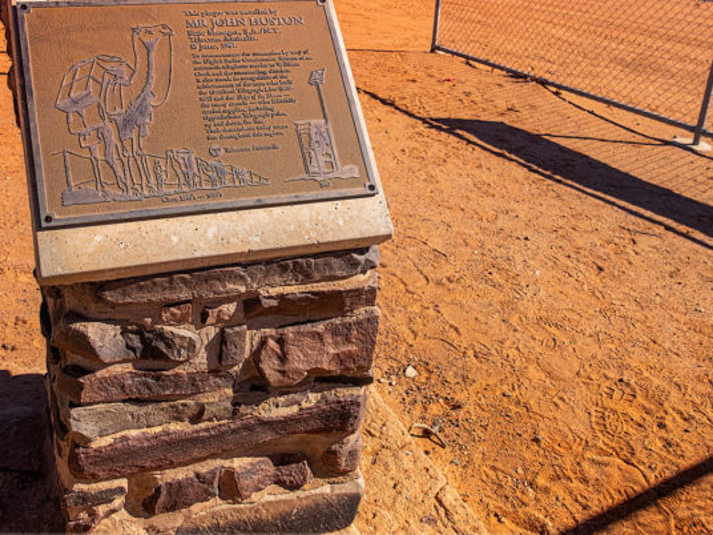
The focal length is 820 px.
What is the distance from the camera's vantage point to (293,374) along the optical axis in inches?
111

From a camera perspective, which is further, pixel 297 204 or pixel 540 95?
pixel 540 95

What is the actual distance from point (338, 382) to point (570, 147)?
535 centimetres

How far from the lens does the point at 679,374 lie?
14.6 ft

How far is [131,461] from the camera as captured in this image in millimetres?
2683

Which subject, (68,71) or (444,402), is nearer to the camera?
(68,71)

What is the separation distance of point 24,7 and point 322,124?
1.03 meters

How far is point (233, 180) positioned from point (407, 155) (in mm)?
4588

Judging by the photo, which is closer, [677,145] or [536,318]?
[536,318]

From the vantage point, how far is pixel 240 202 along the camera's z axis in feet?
8.53

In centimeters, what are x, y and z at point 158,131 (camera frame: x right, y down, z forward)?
(-64, -44, 260)

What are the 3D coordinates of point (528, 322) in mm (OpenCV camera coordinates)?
(991, 316, 4797)

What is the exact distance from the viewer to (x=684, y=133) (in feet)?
27.0

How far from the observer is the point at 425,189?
21.1ft

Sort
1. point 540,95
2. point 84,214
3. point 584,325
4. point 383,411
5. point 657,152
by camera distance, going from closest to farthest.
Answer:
1. point 84,214
2. point 383,411
3. point 584,325
4. point 657,152
5. point 540,95

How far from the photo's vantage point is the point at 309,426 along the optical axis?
294cm

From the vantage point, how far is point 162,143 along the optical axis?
260 centimetres

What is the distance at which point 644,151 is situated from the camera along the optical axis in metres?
7.73

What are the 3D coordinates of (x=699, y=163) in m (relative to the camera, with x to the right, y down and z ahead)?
(3.08, -0.95, 7.51)

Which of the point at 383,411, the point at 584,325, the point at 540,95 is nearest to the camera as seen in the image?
the point at 383,411

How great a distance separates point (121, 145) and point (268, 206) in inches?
19.7

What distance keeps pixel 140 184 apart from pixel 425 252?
3196 millimetres

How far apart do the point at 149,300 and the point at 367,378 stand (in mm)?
895
